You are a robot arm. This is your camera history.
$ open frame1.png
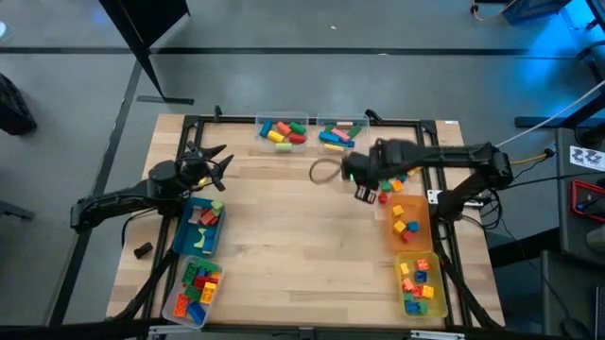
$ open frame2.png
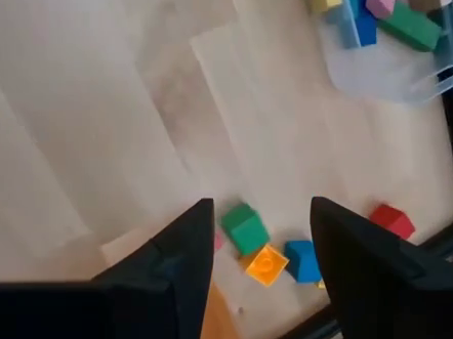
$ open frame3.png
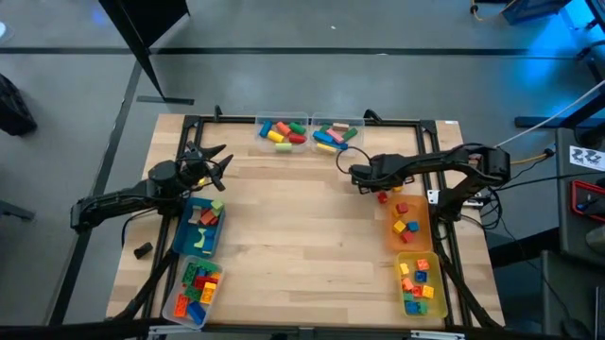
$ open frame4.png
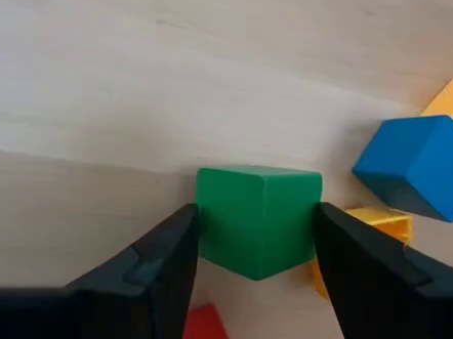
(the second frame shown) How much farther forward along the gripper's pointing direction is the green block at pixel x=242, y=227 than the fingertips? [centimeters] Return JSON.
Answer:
{"answer_cm": 15.6}
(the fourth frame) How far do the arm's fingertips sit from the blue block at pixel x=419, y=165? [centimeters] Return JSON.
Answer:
{"answer_cm": 5.9}
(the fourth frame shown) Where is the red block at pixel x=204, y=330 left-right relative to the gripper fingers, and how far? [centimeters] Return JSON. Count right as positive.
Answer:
{"right_cm": -2.0}
